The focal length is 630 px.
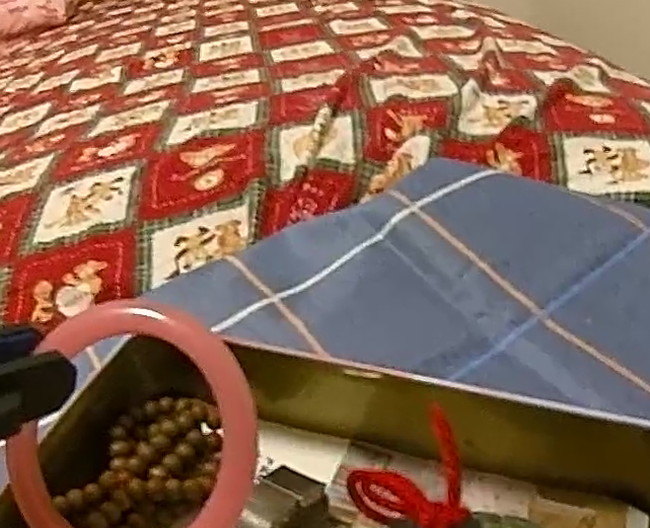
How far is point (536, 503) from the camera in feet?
0.634

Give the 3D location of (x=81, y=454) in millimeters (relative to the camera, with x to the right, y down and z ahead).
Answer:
(-91, 65, 209)

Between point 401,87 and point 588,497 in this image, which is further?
point 401,87

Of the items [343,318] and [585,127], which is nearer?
[343,318]

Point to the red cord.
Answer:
(439,527)

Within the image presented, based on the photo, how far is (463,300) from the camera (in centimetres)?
28.7

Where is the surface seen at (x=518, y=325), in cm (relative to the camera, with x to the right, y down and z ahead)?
(8.8, 2.7, 27.2)

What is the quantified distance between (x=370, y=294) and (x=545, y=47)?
1.934 ft

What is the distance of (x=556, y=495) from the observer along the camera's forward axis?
19.4cm

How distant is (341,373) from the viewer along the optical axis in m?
0.206

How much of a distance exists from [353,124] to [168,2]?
4.166 feet

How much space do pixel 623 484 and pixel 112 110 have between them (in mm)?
634

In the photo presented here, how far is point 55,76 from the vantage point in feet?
3.127

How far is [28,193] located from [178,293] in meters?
0.244

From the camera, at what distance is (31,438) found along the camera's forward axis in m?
0.166

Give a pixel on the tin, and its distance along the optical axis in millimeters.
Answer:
(547, 418), 178 millimeters

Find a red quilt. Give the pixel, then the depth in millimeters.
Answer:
[141, 149], 500 millimeters

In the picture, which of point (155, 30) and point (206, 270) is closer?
point (206, 270)

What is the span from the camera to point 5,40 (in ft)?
5.096

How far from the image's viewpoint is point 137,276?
37.0 centimetres
